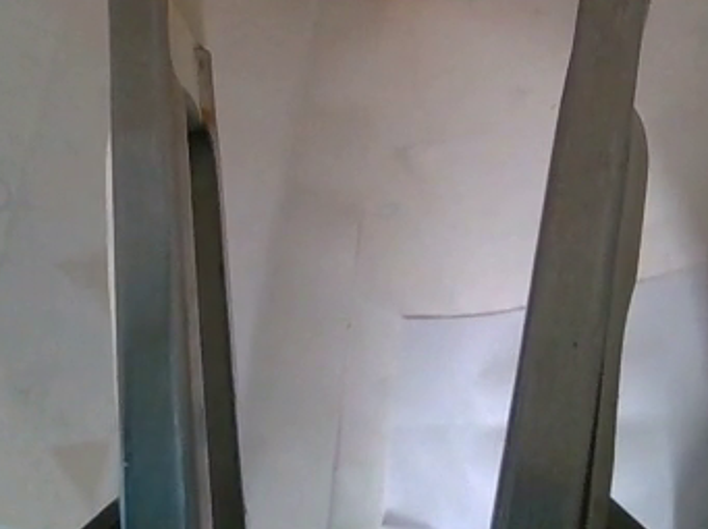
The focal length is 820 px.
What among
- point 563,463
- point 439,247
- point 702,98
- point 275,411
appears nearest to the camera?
point 563,463

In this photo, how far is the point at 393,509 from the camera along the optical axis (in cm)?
28.7

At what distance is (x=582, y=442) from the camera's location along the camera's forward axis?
3.02 inches

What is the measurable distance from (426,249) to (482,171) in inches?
1.33

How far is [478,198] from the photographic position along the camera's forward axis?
0.797 feet

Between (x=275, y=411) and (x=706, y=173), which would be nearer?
(x=706, y=173)

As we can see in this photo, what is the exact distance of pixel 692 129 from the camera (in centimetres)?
19.3

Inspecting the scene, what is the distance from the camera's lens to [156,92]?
0.09m

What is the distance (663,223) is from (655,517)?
7.7 centimetres

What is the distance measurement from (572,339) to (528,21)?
6.39 inches

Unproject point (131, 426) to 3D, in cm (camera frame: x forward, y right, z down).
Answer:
(8.0, -2.2, 1.6)

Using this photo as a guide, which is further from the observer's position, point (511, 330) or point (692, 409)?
point (511, 330)

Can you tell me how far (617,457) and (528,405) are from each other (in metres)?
0.15

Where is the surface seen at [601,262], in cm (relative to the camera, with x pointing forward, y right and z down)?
(8.0, 2.4, 0.0)

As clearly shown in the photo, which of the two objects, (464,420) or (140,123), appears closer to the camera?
(140,123)

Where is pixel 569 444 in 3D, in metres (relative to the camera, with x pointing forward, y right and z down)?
(0.077, 0.020, 0.017)

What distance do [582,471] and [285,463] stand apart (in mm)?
267

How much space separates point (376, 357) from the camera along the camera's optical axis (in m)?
0.28

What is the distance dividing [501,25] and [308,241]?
11.0 cm

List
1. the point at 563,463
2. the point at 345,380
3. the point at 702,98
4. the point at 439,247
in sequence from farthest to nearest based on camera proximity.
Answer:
the point at 345,380
the point at 439,247
the point at 702,98
the point at 563,463

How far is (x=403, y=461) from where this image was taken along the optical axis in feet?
0.92

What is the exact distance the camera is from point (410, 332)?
10.67 inches

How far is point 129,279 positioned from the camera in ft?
0.27
